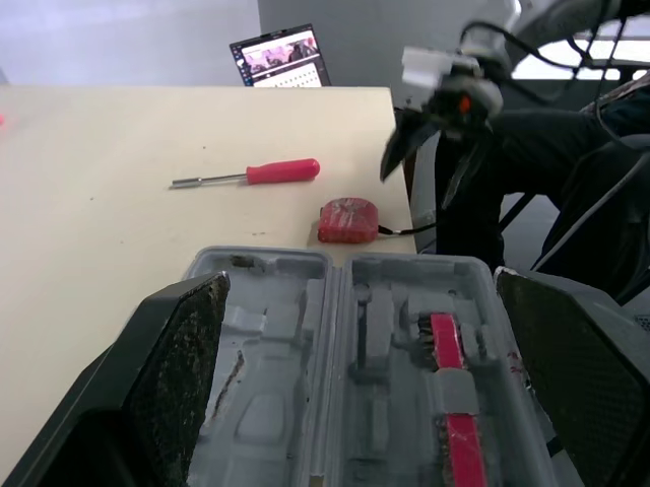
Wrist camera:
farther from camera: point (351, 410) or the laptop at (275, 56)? laptop at (275, 56)
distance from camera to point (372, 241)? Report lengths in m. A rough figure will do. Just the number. 0.37
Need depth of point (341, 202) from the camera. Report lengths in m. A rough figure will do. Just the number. 0.40
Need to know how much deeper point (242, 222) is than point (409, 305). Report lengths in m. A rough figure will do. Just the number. 0.11
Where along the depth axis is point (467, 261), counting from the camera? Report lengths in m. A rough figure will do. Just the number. 0.32
